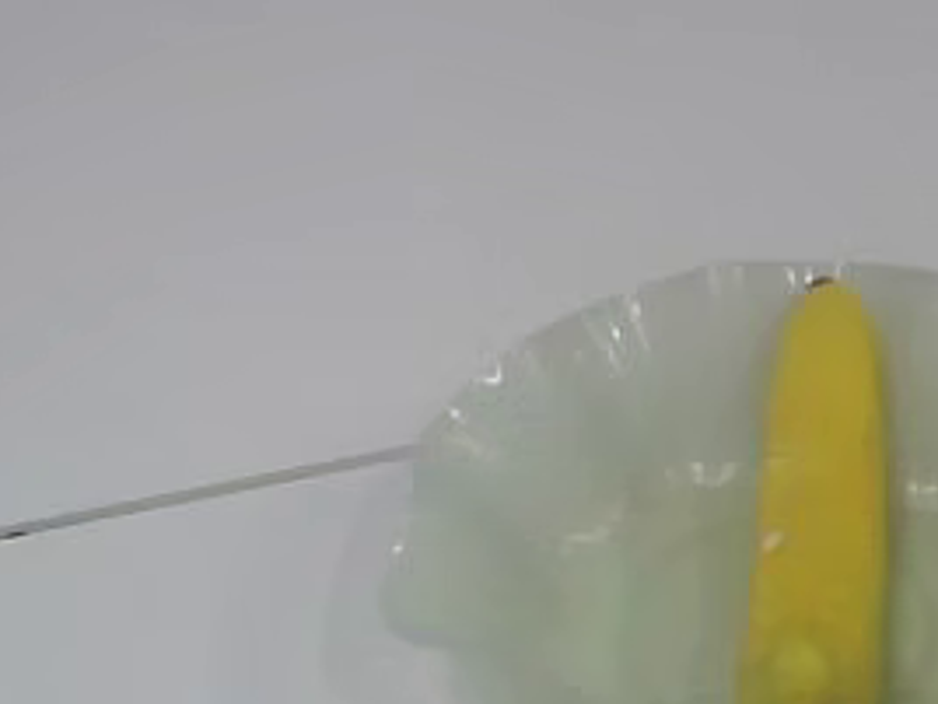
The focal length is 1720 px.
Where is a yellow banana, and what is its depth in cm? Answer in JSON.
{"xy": [813, 656], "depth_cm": 38.9}
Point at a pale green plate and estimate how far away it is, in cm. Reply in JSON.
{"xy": [579, 534], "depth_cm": 53.9}
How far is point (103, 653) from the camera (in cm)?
56.0
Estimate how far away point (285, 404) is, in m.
0.630
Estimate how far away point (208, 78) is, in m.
0.798
